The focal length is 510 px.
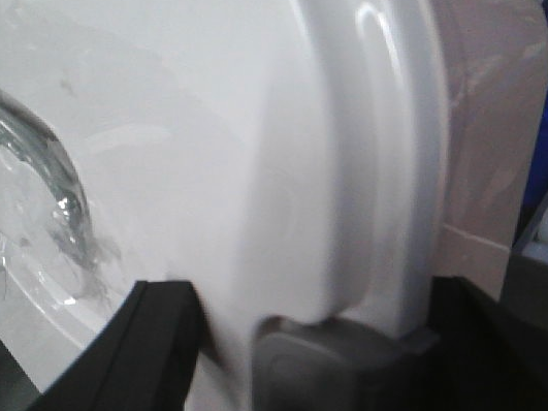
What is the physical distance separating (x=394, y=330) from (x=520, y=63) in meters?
0.070

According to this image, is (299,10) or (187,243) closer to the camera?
(299,10)

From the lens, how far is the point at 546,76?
126 millimetres

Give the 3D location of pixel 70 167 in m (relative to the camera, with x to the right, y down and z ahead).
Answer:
(-0.054, -0.010, 0.140)

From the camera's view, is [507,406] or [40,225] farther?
[40,225]

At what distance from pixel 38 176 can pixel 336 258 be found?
0.331ft

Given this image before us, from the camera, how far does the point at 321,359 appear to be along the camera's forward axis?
0.274ft

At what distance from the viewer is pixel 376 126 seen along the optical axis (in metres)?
0.079

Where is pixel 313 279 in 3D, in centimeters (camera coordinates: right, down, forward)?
(0.7, 1.2, 8.6)

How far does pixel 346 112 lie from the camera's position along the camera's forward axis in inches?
3.05

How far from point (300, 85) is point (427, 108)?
0.065ft

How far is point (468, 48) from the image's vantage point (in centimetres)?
10.3

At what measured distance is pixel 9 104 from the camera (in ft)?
0.485

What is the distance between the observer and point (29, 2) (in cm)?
11.8

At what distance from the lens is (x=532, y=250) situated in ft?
1.103

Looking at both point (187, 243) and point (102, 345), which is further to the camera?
point (187, 243)

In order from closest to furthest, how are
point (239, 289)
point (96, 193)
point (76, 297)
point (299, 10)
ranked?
point (299, 10) < point (239, 289) < point (96, 193) < point (76, 297)

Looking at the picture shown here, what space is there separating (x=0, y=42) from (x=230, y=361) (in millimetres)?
102

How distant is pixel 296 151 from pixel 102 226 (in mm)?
76

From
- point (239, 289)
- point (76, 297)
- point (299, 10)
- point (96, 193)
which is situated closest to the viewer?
point (299, 10)

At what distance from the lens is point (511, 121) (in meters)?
0.114

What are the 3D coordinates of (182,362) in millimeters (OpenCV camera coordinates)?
(-16, 27, 92)

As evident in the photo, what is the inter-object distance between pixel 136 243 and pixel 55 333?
3.87 inches
